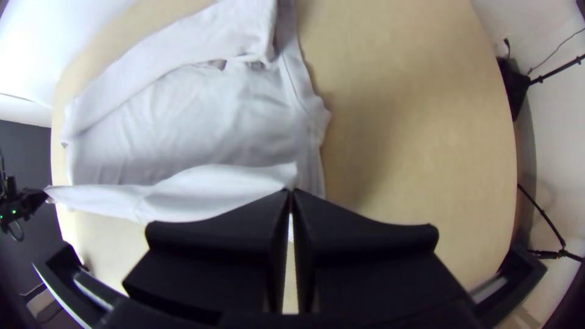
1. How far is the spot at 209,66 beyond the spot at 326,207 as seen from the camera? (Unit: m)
0.157 m
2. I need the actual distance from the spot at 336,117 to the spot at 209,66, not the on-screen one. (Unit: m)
0.159 m
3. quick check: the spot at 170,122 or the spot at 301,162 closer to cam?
the spot at 301,162
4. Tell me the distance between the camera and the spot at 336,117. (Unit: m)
0.203 m
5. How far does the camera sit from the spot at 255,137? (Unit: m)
0.213 m
